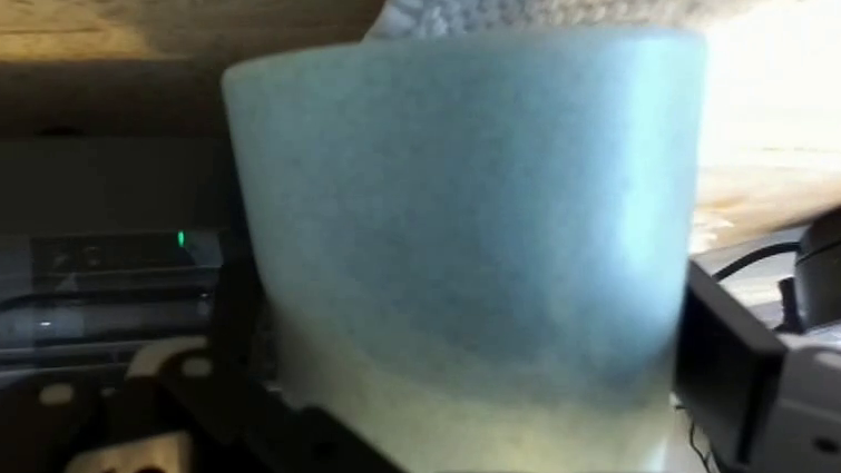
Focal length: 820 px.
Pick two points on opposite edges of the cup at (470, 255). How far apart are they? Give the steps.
Physical span ≈ 7.0 cm
Edge pixels: (256, 261), (688, 250)
Span in the image = √((688 − 256)² + (261 − 250)²) = 432 px
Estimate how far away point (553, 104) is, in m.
0.11
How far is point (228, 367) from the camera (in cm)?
11.7
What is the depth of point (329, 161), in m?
0.12
